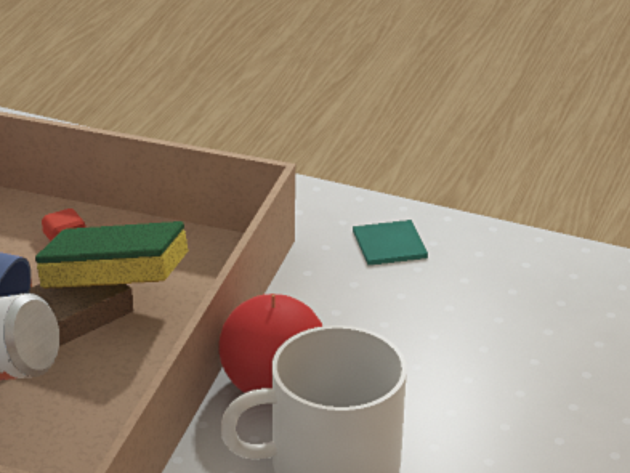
<question>I'm wondering how far the sponge seen at x=113, y=255 is from point x=343, y=351. Round it.</question>
<answer>0.2 m</answer>
<question>From this vantage point, how far off is the tile seen at x=390, y=242? Round it.</question>
<answer>1.3 m</answer>
<question>The sponge seen at x=113, y=255 is how far from the camera? Round it.</question>
<answer>1.2 m</answer>
<question>what depth is point x=8, y=395 at
Round it.</question>
<answer>1.2 m</answer>
<question>Tell me which of point x=343, y=351 and point x=165, y=181 is more distant from the lens.</question>
<answer>point x=165, y=181</answer>
